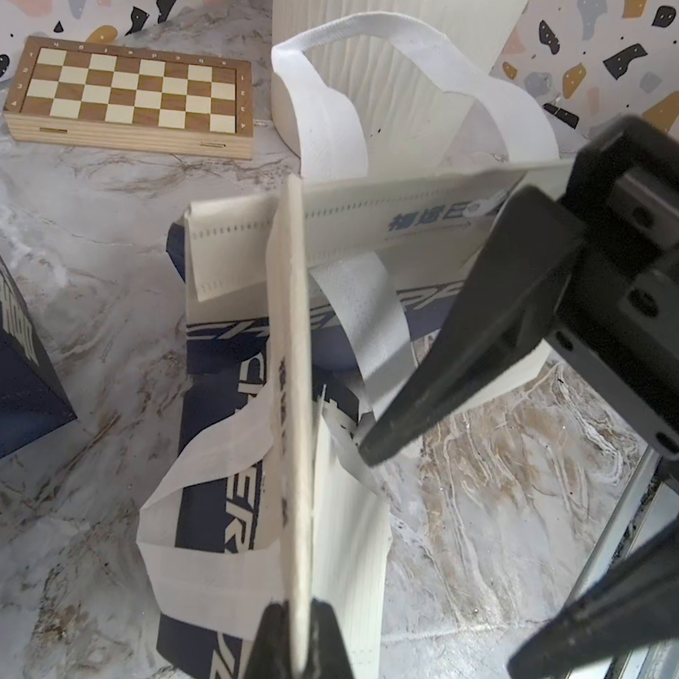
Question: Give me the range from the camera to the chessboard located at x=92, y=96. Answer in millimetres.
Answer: 462

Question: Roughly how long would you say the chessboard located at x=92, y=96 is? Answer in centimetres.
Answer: 23.4

